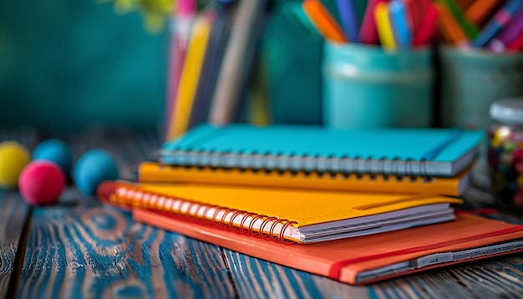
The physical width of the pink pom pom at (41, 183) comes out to 0.031 m.
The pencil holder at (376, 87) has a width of 0.078 m.
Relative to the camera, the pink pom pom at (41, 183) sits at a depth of 0.832 m.
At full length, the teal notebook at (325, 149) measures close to 0.206 m.
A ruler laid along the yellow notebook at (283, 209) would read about 0.211 m.
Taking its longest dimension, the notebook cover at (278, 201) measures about 0.222 m.
